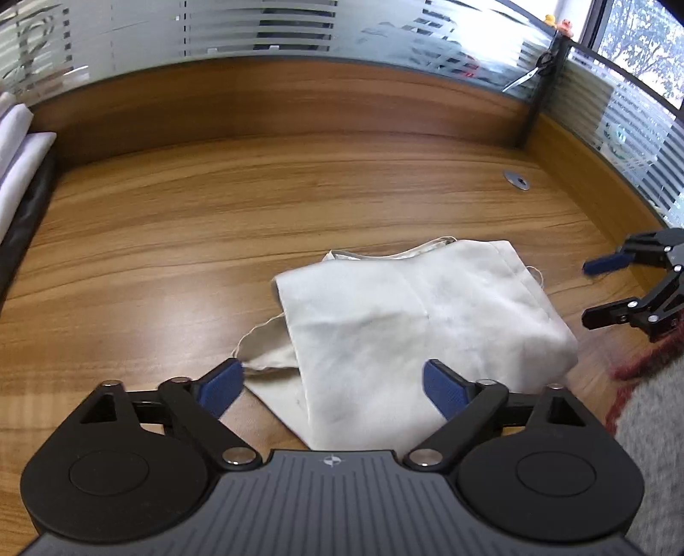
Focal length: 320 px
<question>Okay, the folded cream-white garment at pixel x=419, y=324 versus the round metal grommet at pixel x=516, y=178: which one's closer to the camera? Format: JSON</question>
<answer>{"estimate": "folded cream-white garment"}</answer>
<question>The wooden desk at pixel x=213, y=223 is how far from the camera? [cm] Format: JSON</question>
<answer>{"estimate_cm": 33.2}</answer>
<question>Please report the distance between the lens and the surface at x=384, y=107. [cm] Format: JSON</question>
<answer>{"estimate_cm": 46.6}</answer>
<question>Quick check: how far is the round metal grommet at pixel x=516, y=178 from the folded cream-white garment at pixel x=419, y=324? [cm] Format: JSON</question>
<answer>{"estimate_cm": 47.0}</answer>
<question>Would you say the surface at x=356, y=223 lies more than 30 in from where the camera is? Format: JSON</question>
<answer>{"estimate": false}</answer>
